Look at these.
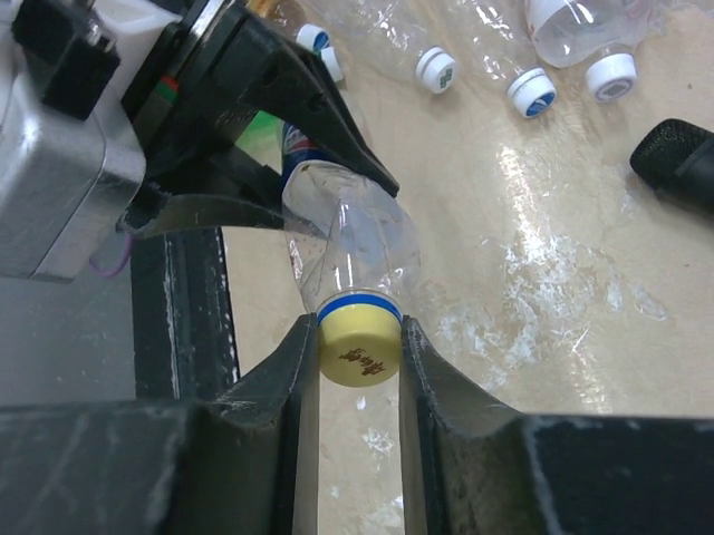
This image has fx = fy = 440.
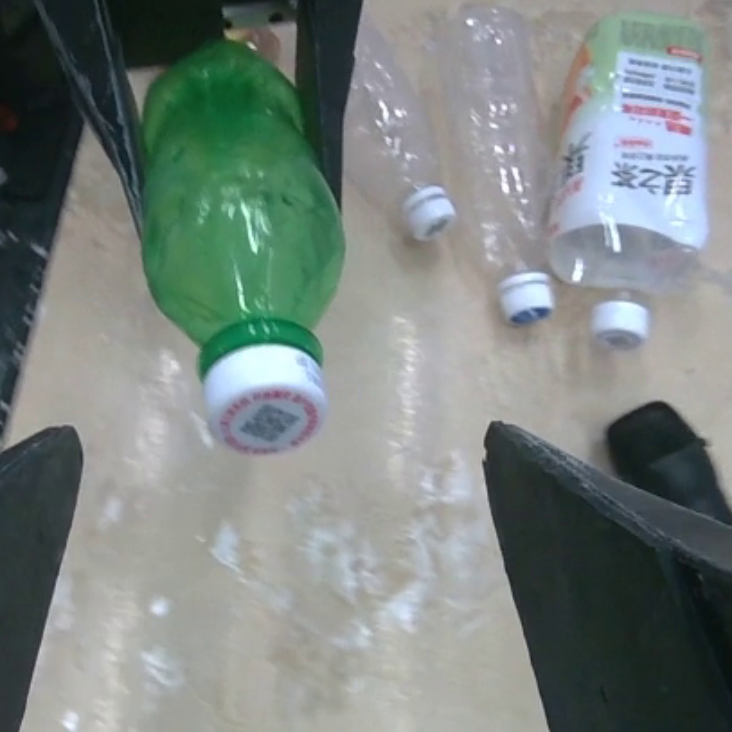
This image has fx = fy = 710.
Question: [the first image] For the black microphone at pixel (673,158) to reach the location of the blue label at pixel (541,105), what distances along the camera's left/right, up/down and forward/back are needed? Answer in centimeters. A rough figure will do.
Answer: 6 to the left, 6 up, 6 forward

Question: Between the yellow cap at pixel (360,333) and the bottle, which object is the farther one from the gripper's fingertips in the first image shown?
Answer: bottle

